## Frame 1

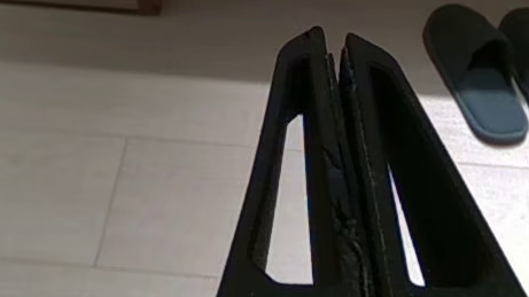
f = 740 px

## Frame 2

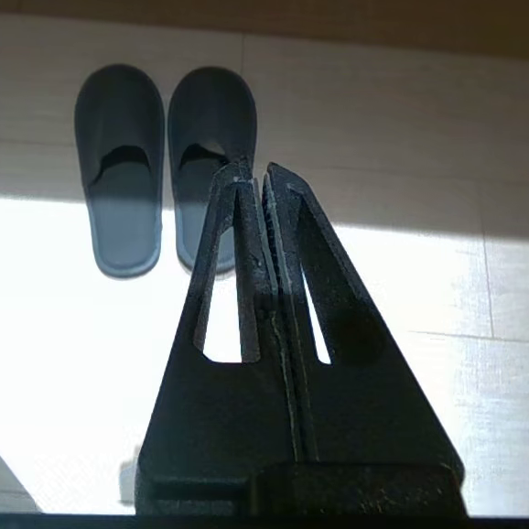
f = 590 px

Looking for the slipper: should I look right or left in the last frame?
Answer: left
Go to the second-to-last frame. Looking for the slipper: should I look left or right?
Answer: right
